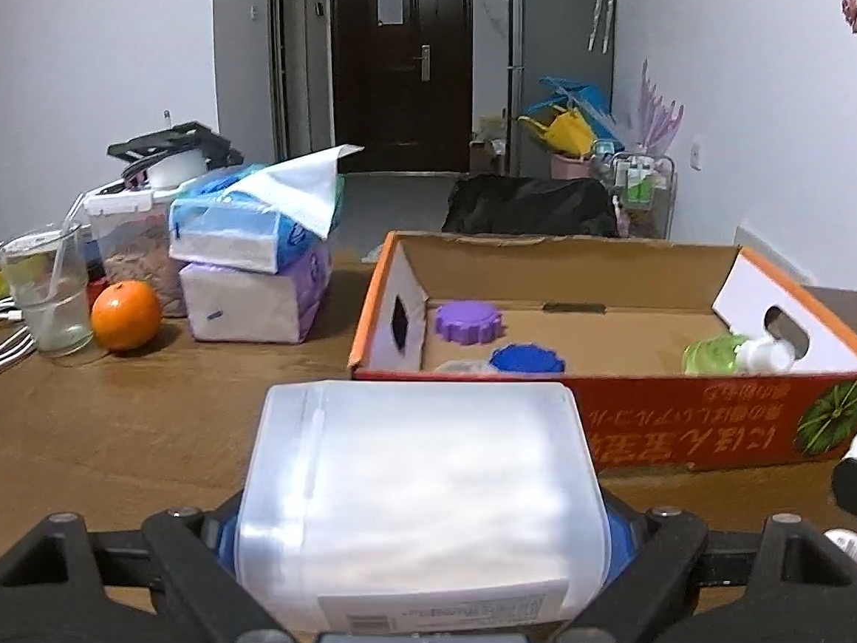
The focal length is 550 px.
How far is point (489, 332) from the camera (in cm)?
43.0
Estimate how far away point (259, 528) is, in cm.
10.4
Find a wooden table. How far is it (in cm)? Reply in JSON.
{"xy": [98, 431], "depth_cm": 32.8}
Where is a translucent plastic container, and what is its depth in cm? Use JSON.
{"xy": [420, 505], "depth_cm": 11.2}
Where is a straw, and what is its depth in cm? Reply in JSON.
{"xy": [60, 256], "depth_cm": 39.4}
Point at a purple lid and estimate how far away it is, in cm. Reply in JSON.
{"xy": [469, 322], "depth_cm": 42.7}
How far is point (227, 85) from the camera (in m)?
2.430
